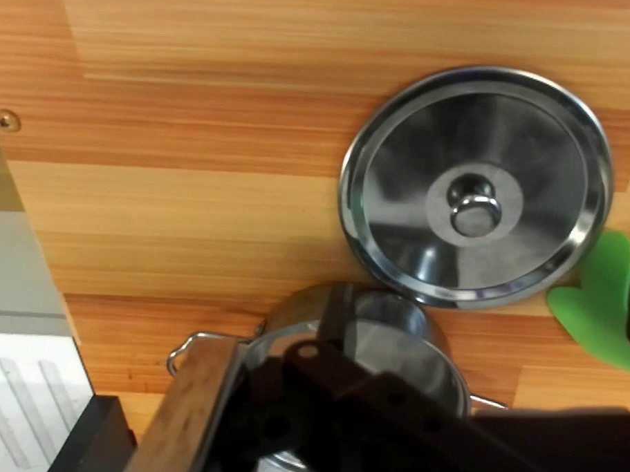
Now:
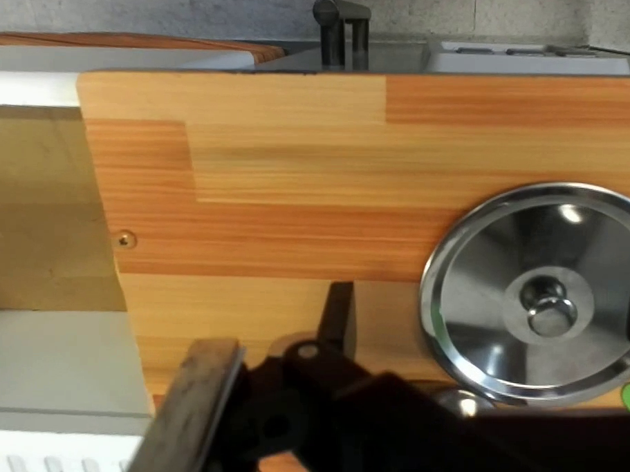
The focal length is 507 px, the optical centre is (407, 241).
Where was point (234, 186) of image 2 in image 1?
[124, 60]
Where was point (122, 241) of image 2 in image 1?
[3, 123]
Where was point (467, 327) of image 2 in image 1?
[391, 227]
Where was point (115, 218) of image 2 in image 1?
out of view
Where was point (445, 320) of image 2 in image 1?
[367, 220]
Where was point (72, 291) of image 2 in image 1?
out of view
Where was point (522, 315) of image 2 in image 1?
[447, 214]
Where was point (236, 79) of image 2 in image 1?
out of view
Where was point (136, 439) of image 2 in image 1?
[55, 339]
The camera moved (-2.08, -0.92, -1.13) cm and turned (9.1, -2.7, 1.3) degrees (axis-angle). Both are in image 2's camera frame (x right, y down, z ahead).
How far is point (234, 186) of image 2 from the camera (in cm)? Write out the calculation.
Match in image 1: (124, 60)
Lens distortion: small
Without the rotation = (124, 60) rotated by (-9.1, 2.7, -1.3) degrees = (162, 155)
Disparity in x = 162 − 234 = -72 px
Pixels from centre = 162 − 407 = -245 px
Depth = (focal length × move right − pixels from centre × move ahead) ÷ disparity = (507 × (-2.08) − (-245) × (-1.13)) ÷ (-72) = (-1054.56 − 276.85) ÷ (-72) = -1331.41 ÷ (-72) = 18.5 cm
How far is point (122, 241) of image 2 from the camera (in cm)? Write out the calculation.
Match in image 1: (3, 123)
Lens distortion: small
Without the rotation = (3, 123) rotated by (-9.1, 2.7, -1.3) degrees = (47, 216)
Disparity in x = 47 − 122 = -75 px
Pixels from centre = 47 − 407 = -360 px
Depth = (focal length × move right − pixels from centre × move ahead) ÷ disparity = (507 × (-2.08) − (-360) × (-1.13)) ÷ (-75) = (-1054.56 − 406.8) ÷ (-75) = -1461.36 ÷ (-75) = 19.5 cm
